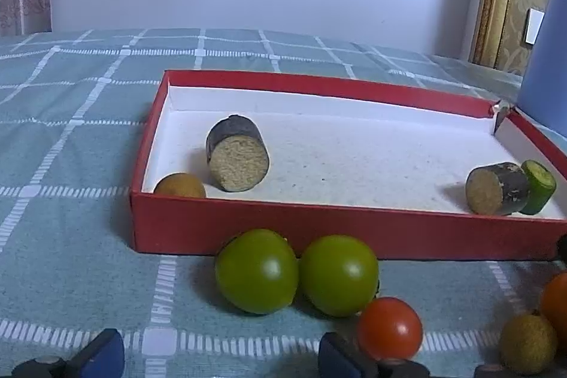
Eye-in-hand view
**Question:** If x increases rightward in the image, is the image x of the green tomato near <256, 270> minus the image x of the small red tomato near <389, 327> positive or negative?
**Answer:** negative

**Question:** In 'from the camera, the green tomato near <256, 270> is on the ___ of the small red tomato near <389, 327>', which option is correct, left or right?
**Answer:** left

